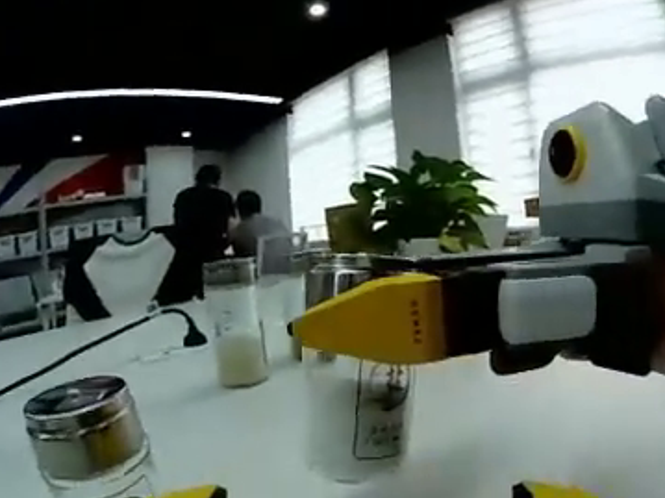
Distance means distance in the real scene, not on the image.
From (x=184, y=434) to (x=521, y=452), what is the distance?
0.239 m

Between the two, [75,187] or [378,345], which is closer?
[378,345]

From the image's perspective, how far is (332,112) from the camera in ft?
12.809

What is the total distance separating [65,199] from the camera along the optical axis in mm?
4138

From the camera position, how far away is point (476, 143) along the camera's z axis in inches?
103.50

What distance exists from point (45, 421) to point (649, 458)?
0.939 ft

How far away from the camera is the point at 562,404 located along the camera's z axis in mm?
240

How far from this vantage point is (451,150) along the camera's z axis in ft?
9.071

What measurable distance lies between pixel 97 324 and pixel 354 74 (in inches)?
135.17

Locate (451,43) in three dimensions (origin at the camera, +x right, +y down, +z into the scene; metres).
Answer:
(0.869, -1.670, 2.689)

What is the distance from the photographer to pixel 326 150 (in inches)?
157.79

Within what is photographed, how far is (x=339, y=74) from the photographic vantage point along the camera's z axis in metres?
3.780

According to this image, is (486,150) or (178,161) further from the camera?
(178,161)

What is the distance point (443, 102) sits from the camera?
2.788m

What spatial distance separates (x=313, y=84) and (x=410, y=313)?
434.6cm

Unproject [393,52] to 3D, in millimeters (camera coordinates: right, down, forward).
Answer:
(488, -1775, 3145)

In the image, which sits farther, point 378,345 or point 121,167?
point 121,167

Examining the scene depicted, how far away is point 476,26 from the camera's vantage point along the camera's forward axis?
251.1 cm

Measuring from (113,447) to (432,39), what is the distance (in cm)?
336.5

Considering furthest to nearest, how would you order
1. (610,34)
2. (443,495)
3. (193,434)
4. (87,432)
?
(610,34), (193,434), (443,495), (87,432)

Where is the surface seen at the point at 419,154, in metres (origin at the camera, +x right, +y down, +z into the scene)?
(0.233, -0.266, 1.039)

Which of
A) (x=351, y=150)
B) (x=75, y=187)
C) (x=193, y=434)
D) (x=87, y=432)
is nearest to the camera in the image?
(x=87, y=432)

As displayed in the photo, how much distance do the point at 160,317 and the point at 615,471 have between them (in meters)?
0.929
